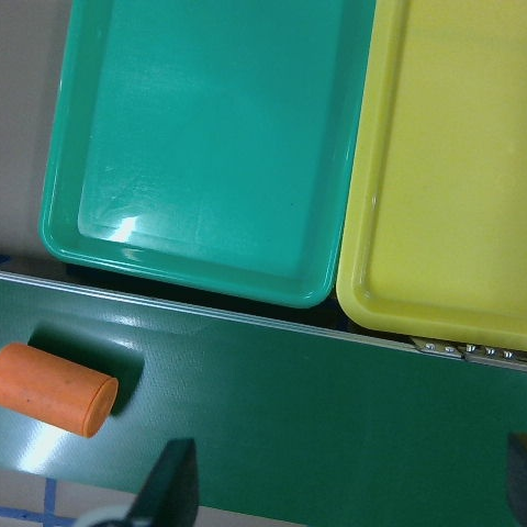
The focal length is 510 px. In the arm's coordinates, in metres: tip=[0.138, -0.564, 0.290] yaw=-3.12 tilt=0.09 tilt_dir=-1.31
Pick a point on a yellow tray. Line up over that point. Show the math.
Yellow tray: at (502, 224)
Spot straight below the gripper: (334, 333)
Offset right in the image ~ 0.147 m
Offset up in the image ~ 0.080 m
Image right, in the arm's axes = (cos(yaw), sin(yaw)) = (cos(-3.12), sin(-3.12)) = (-1.000, -0.022)
Image up, in the arm's axes = (-sin(yaw), cos(yaw)) = (0.022, -1.000)
Move = offset right * image right + offset up * image up = 0.147 * (-1.000, -0.022) + 0.080 * (0.022, -1.000) = (-0.145, -0.083) m
Goal = tip + move = (0.138, -0.564) + (-0.145, -0.083) = (-0.007, -0.647) m
Length of the move = sqrt((-0.145)**2 + (-0.083)**2) = 0.167 m
Lined up before the move (within 0.02 m)? 0.167 >= 0.02, so no
